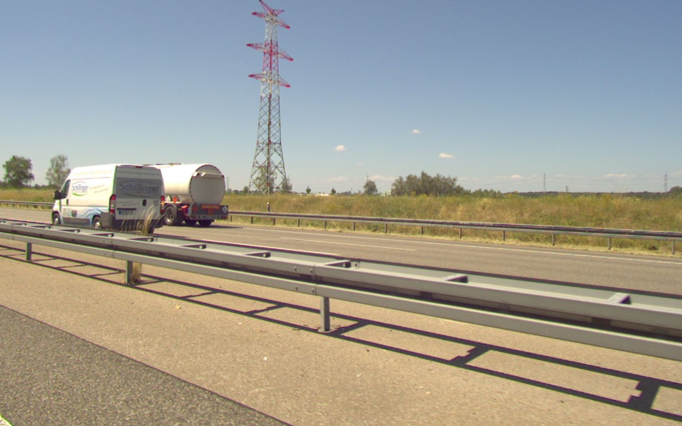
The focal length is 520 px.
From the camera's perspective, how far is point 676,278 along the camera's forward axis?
11257 mm

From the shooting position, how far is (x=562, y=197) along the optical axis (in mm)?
26477

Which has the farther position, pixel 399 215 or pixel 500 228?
pixel 399 215

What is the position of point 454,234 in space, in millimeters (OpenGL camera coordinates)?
(5525, -989, -26053)

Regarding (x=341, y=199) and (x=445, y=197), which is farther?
(x=341, y=199)

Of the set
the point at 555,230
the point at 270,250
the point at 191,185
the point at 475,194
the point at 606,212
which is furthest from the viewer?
the point at 475,194

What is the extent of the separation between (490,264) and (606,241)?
464 inches

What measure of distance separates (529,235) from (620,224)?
3.67 metres

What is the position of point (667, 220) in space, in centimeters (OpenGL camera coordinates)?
(1330, -25, -2225)

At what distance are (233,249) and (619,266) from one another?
32.3 ft

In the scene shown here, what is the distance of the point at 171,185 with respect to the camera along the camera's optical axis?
15.1 m

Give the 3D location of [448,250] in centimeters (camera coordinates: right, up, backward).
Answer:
(336, -113, -1678)

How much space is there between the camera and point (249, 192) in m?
26.5

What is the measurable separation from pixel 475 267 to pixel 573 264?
3.45 metres

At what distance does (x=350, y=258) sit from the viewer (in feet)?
42.9

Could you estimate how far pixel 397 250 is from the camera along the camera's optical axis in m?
15.8

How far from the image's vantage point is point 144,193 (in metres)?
15.2

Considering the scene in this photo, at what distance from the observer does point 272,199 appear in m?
38.0

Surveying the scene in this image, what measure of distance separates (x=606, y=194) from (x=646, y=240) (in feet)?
15.5

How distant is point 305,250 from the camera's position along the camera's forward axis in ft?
47.9

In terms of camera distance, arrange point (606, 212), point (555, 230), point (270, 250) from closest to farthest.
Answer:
point (270, 250) → point (555, 230) → point (606, 212)

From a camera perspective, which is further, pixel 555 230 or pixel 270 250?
pixel 555 230

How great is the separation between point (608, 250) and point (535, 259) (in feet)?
21.4
